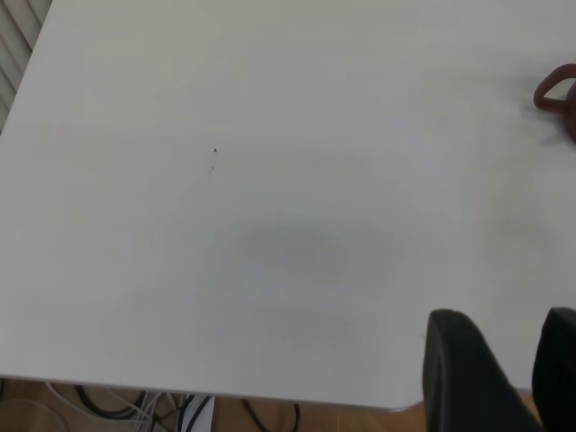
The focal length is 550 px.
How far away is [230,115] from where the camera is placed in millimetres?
584

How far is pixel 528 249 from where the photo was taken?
20.38 inches

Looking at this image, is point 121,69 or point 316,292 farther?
point 121,69

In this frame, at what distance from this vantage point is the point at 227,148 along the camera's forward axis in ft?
1.853

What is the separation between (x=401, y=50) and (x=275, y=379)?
0.391m

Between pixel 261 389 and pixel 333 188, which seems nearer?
pixel 261 389

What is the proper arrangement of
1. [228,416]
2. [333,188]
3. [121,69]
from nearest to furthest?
[333,188] → [121,69] → [228,416]

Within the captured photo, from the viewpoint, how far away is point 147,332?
1.565ft

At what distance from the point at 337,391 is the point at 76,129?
14.52 inches

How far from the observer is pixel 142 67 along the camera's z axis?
2.007 feet

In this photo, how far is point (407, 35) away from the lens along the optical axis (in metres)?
0.639

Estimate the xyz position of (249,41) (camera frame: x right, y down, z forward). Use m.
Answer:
(-0.051, -0.206, 0.631)

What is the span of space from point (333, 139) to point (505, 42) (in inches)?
9.49

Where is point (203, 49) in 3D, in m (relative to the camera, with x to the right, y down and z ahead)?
(-0.102, -0.195, 0.624)

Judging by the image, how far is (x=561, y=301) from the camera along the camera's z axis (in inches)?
19.48

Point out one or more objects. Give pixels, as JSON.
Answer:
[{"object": "cup", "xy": [571, 115]}]

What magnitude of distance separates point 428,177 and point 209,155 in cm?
22.2

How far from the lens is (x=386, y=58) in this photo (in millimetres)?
623
